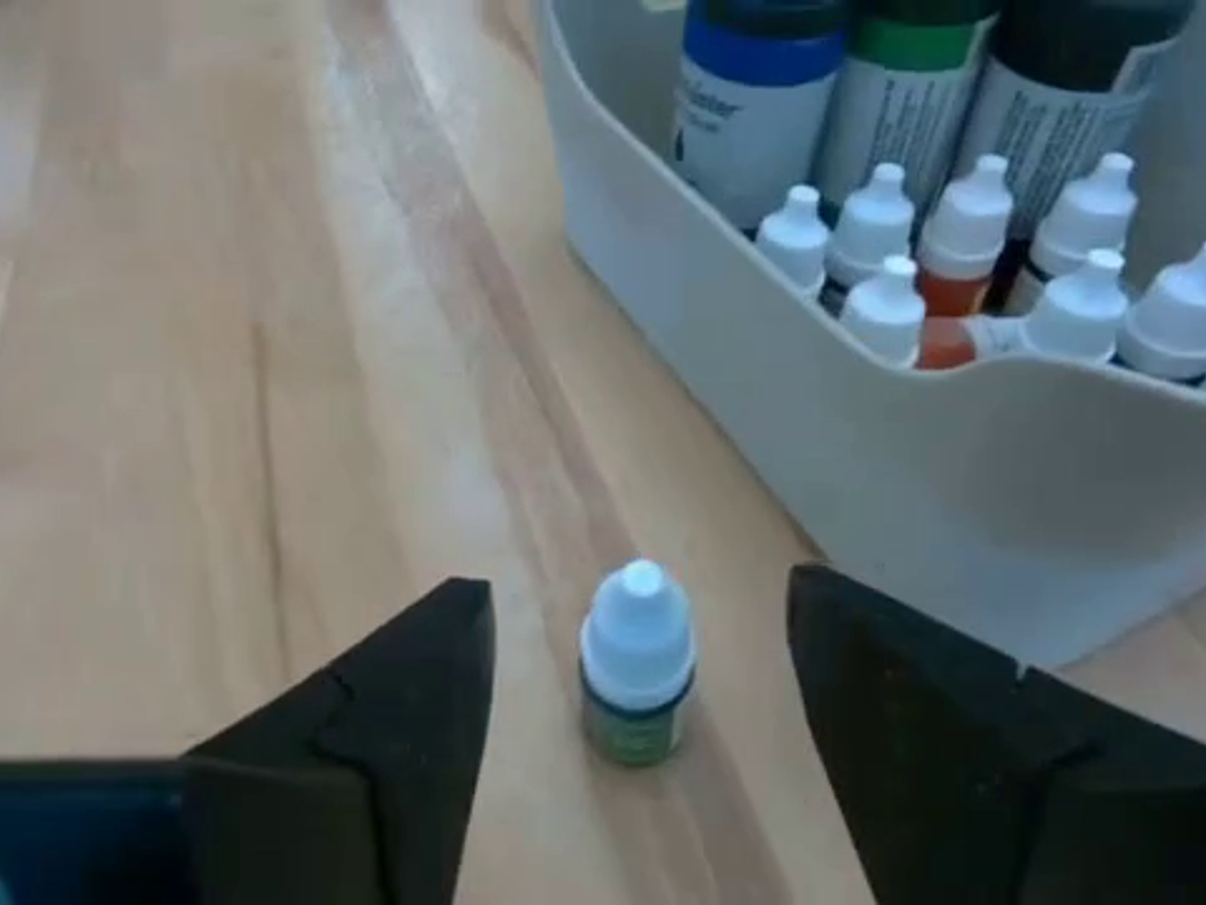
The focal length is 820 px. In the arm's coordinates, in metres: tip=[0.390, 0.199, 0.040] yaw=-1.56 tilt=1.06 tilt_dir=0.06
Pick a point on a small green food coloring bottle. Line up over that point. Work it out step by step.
Small green food coloring bottle: pixel (636, 664)
Where the gripper would land: (647, 644)
Error right in the image ≈ -0.001 m
Error up in the image ≈ -0.001 m
Image right, in the arm's axes = (cos(yaw), sin(yaw)) = (cos(-1.56), sin(-1.56)) = (0.011, -1.000)
Image up, in the arm's axes = (-sin(yaw), cos(yaw)) = (1.000, 0.011)
Move = error right × image right + error up × image up = -0.001 × (0.011, -1.000) + (-0.001) × (1.000, 0.011) = (-0.001, 0.001) m
New position = tip + move = (0.390, 0.199) + (-0.001, 0.001) = (0.389, 0.200) m
Distance to move = √((-0.001)² + 0.001²) = 0.001 m
Lined up already (within 0.02 m)? 0.001 < 0.02, so yes
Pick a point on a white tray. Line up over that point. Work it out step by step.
White tray: pixel (966, 478)
Where the gripper would land: (647, 644)
Error right in the image ≈ 0.049 m
Error up in the image ≈ 0.020 m
Image right, in the arm's axes = (cos(yaw), sin(yaw)) = (cos(-1.56), sin(-1.56)) = (0.011, -1.000)
Image up, in the arm's axes = (-sin(yaw), cos(yaw)) = (1.000, 0.011)
Move = error right × image right + error up × image up = 0.049 × (0.011, -1.000) + 0.020 × (1.000, 0.011) = (0.021, -0.049) m
New position = tip + move = (0.390, 0.199) + (0.021, -0.049) = (0.411, 0.150) m
Distance to move = √(0.021² + (-0.049)²) = 0.053 m
Lined up already (within 0.02 m)? 0.053 ≥ 0.02, so no
